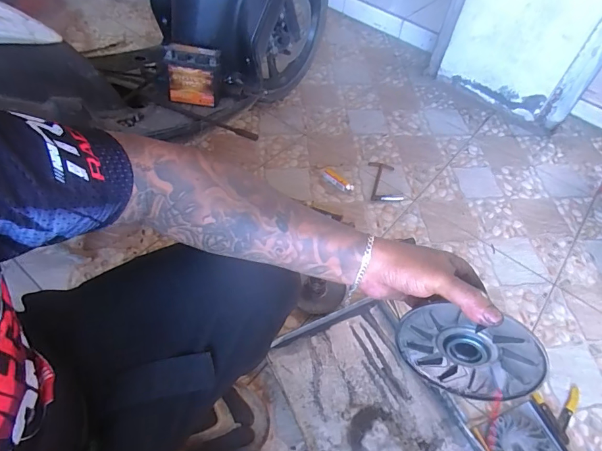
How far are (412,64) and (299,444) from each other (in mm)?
1427

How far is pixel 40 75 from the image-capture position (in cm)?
58.1

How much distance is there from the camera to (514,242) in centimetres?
102.9

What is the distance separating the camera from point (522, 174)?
120.9cm

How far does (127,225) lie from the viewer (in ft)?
3.046

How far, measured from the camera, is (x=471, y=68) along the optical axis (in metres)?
1.379

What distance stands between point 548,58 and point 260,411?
1323 mm

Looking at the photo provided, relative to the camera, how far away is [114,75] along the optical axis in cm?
89.9

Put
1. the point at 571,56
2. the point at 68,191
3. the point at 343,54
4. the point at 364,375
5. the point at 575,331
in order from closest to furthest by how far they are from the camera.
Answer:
the point at 68,191 < the point at 364,375 < the point at 575,331 < the point at 571,56 < the point at 343,54

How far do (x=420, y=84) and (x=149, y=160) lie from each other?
135.3cm

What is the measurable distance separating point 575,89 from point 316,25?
2.817 ft

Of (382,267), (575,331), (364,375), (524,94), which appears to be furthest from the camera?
(524,94)

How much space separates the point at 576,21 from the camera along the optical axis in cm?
111.5

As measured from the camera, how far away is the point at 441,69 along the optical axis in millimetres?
1441

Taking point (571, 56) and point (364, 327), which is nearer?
point (364, 327)

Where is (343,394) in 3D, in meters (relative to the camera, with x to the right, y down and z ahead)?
(0.084, 0.332, 0.758)

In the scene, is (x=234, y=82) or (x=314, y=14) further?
(x=314, y=14)

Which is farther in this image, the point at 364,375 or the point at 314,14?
the point at 314,14

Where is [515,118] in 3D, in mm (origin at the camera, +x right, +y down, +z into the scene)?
(764, -380, 1375)

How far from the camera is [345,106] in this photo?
1.343 meters

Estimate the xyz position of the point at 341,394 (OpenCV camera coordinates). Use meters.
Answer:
(0.080, 0.333, 0.758)

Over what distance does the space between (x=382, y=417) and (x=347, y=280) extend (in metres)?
0.491

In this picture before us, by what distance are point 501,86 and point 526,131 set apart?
0.179 metres
